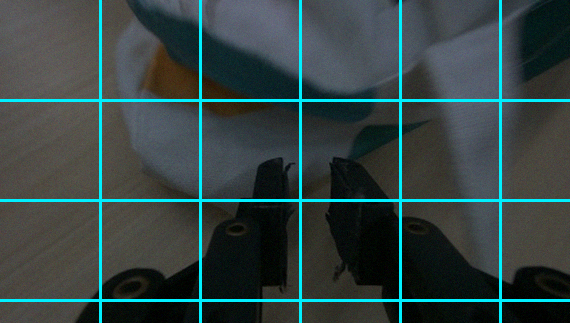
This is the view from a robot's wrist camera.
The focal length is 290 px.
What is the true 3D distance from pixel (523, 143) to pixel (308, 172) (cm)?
13.5

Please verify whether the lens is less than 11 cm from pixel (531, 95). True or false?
false

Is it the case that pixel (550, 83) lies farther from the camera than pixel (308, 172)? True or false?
true

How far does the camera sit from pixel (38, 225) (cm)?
12.5

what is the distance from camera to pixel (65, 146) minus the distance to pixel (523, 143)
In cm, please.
-2.5

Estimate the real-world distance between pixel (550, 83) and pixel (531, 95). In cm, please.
2.1

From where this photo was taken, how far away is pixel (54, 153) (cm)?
14.2

